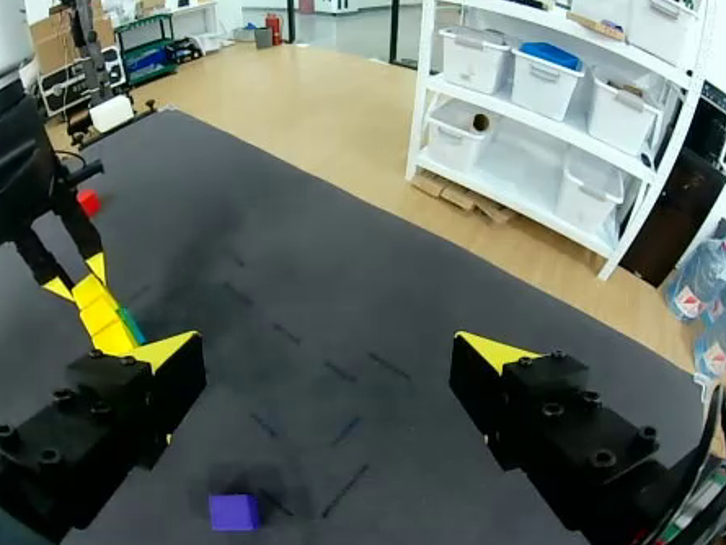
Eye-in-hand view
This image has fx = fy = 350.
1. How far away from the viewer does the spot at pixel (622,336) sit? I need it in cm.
The spot at pixel (622,336) sits about 32.9 centimeters away.
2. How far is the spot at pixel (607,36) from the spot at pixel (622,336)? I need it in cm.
The distance is about 107.6 centimeters.
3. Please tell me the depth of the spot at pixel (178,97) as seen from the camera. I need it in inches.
Close to 92.9 inches.
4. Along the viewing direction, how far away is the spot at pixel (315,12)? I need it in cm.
About 302.9 centimeters.
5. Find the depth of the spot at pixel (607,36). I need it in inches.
I'd estimate 29.0 inches.
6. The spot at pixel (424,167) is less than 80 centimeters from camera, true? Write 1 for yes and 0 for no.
0
